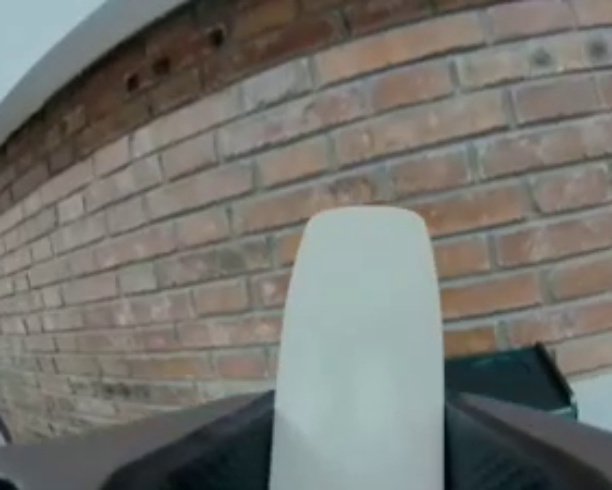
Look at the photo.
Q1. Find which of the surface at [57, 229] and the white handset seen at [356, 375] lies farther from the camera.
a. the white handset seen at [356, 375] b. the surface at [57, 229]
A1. b

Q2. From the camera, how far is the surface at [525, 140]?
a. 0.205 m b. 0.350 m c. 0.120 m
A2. b

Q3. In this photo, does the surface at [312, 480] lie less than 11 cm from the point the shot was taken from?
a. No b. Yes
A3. b

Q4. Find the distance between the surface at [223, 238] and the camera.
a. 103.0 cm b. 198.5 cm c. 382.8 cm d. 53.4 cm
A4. d

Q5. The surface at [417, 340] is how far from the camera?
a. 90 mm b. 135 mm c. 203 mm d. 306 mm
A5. a

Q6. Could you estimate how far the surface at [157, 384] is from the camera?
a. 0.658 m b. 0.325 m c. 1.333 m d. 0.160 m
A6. a

